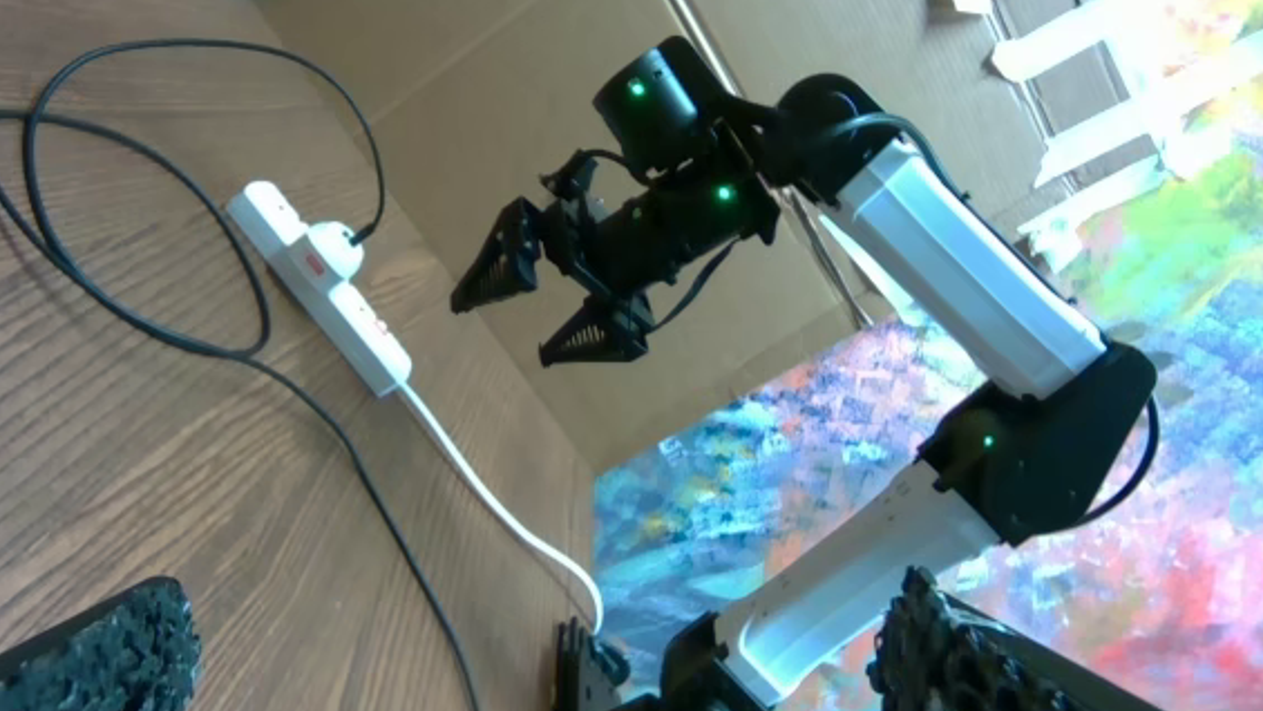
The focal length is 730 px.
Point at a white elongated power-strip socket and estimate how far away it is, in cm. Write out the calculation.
Pixel: (309, 251)
Opposite edges: (255, 182), (411, 369)
Apparent size = sqrt((411 - 255)^2 + (369 - 182)^2) = 244 px
True size ≈ 20.3 cm
Distance from the camera = focal length * true size / apparent size = 730 * 20.3 / 244 = 60.7 cm
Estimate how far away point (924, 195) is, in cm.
42.4
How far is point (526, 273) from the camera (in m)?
0.467
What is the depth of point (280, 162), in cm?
72.2
